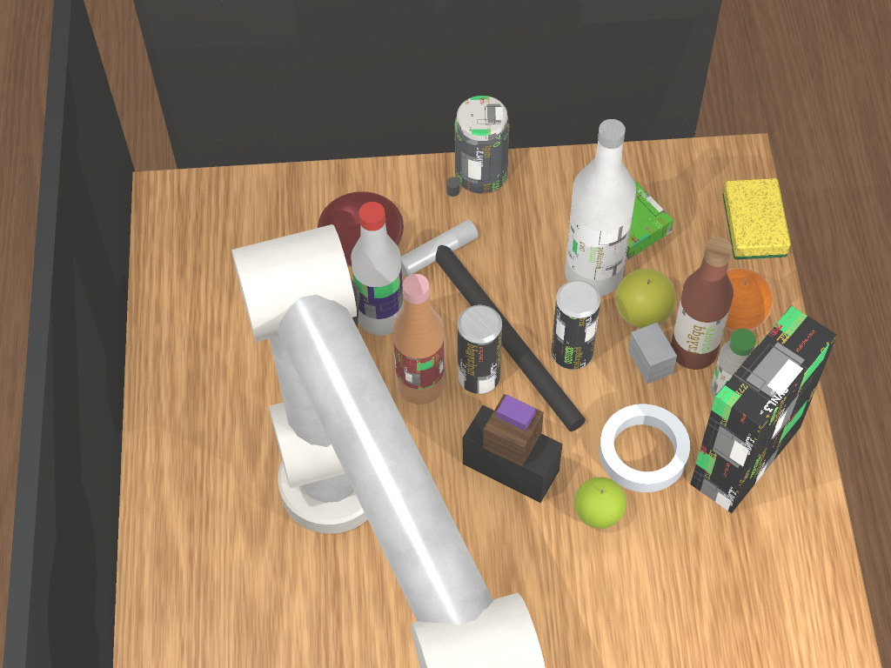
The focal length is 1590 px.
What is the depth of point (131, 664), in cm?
181.6
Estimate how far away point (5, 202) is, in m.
3.309
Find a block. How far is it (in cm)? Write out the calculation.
Pixel: (652, 352)
Edges: (638, 329), (665, 375)
Apparent size = √((665 - 638)² + (375 - 329)²) = 53 px
Real size ≈ 6.7 cm
Depth = focal length · real size / apparent size = 1590 · 6.7 / 53 = 201.0 cm
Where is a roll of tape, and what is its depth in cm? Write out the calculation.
Pixel: (654, 420)
Edges: (600, 439), (687, 456)
Apparent size = √((687 - 600)² + (456 - 439)²) = 89 px
Real size ≈ 10.6 cm
Depth = focal length · real size / apparent size = 1590 · 10.6 / 89 = 189.4 cm
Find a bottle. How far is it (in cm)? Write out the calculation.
Pixel: (704, 308)
Edges: (681, 297), (729, 308)
Apparent size = √((729 - 681)² + (308 - 297)²) = 49 px
Real size ≈ 5.7 cm
Depth = focal length · real size / apparent size = 1590 · 5.7 / 49 = 185.0 cm
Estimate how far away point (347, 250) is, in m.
2.095
